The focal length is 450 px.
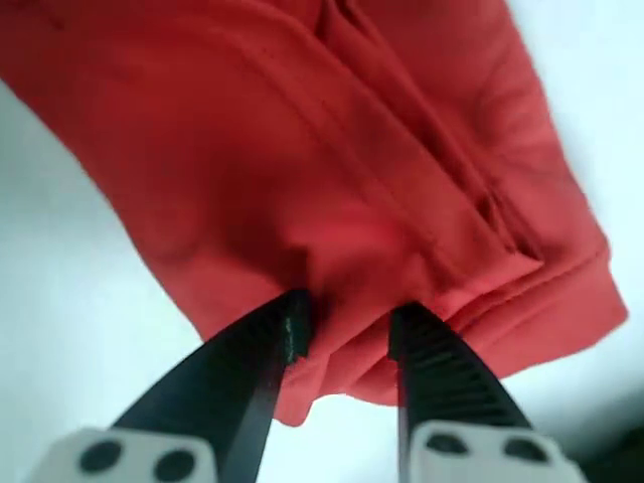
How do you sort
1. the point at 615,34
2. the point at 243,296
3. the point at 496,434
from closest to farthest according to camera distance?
1. the point at 496,434
2. the point at 615,34
3. the point at 243,296

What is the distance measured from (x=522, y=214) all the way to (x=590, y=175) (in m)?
0.027

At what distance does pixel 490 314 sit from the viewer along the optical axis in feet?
0.416

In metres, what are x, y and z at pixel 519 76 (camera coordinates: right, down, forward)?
(0.045, -0.039, 0.109)

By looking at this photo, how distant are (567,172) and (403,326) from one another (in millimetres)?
58

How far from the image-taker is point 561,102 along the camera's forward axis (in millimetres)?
118

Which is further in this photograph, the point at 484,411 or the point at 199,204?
the point at 199,204

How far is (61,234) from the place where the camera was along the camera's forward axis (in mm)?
148

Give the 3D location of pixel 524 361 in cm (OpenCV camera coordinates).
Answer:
(5.5, 3.4, 13.1)

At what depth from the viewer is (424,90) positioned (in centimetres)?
11.2

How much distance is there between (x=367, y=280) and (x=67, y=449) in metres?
0.078

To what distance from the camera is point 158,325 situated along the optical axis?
0.163m

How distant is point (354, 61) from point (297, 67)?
0.046 feet

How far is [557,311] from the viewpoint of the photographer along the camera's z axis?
0.124m

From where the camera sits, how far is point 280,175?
0.122 m

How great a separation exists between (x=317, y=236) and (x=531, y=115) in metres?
0.062

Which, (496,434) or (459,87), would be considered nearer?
(496,434)

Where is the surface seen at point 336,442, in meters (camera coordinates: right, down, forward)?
(0.002, 0.082, 0.186)

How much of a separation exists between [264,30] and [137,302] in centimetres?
10.1

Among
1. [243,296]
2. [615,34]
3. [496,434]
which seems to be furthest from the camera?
[243,296]

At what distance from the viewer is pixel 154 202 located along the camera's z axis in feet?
0.426

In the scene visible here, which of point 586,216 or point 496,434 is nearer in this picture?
point 496,434

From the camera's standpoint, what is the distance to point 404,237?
0.398ft
